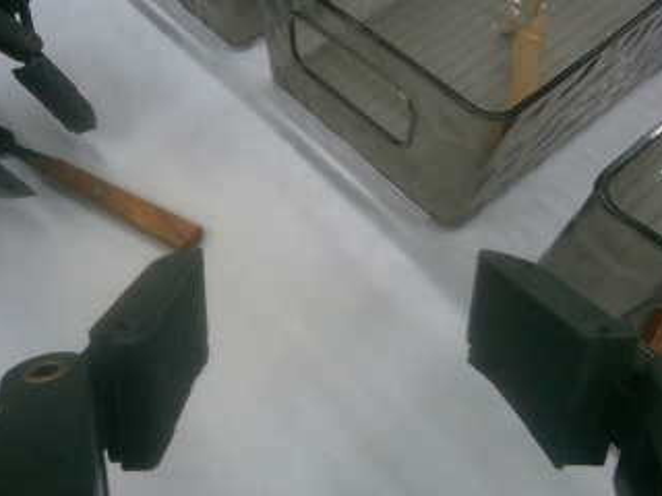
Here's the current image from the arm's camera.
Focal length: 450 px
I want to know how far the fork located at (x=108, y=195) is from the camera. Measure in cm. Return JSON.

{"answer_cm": 22.3}

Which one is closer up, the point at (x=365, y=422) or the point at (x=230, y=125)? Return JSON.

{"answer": "point at (x=365, y=422)"}

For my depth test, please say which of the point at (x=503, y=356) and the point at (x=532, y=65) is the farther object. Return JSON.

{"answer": "point at (x=532, y=65)"}

